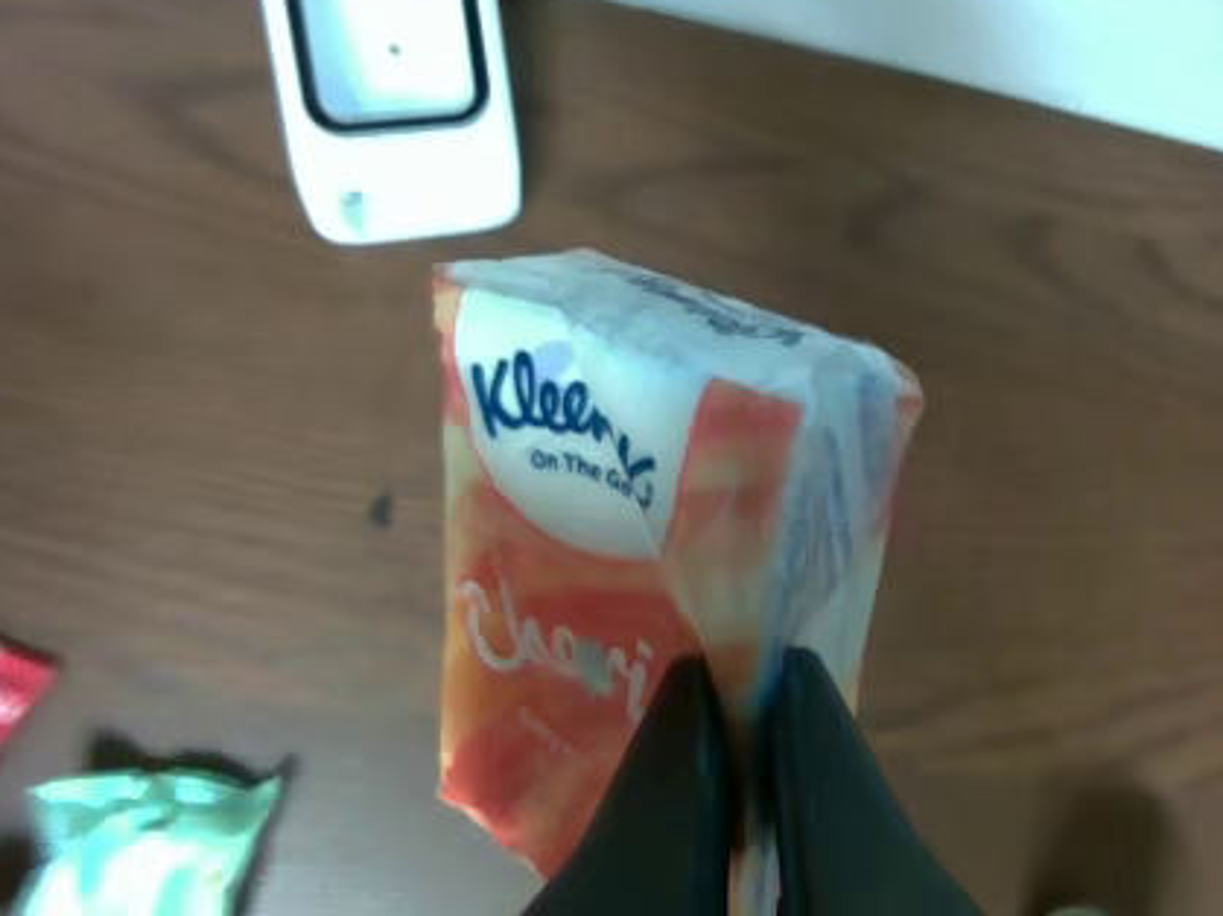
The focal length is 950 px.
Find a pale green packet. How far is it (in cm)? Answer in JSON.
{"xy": [147, 832], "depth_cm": 35.0}
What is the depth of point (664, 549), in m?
0.095
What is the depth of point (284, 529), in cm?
40.1
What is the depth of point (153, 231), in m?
0.414
